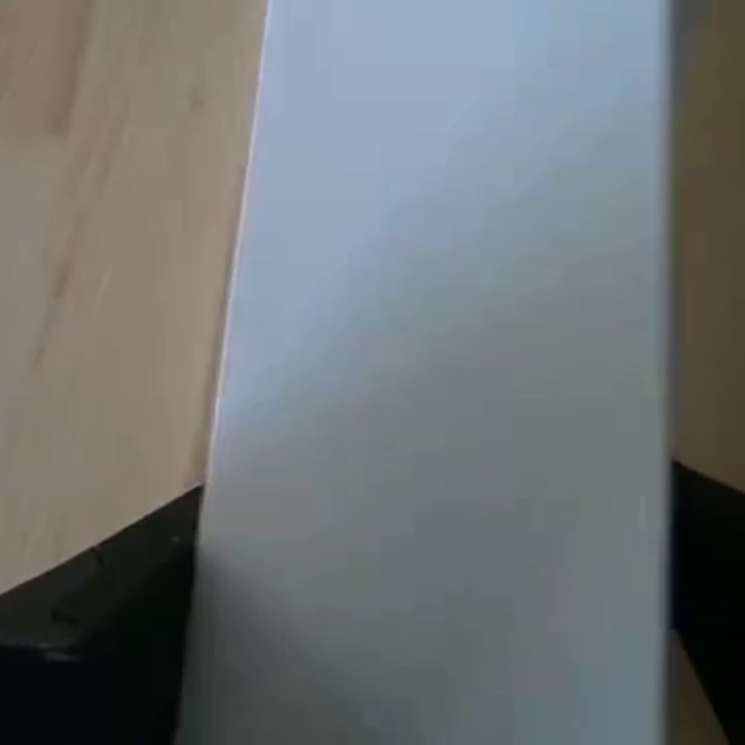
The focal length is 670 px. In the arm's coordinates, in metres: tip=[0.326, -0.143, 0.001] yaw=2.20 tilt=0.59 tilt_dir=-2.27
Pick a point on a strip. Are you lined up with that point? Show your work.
Strip: at (441, 456)
Spot straight below the gripper: (448, 494)
Offset right in the image ≈ 0.002 m
Offset up in the image ≈ 0.002 m
Image right, in the arm's axes = (cos(yaw), sin(yaw)) = (cos(2.20), sin(2.20)) = (-0.589, 0.808)
Image up, in the arm's axes = (-sin(yaw), cos(yaw)) = (-0.808, -0.589)
Move = offset right × image right + offset up × image up = 0.002 × (-0.589, 0.808) + 0.002 × (-0.808, -0.589) = (-0.003, 0.000) m
New position = tip + move = (0.326, -0.143) + (-0.003, 0.000) = (0.323, -0.143) m
Length of the move = √((-0.003)² + 0.000²) = 0.003 m
Lined up (within 0.02 m)? 0.003 < 0.02, so yes
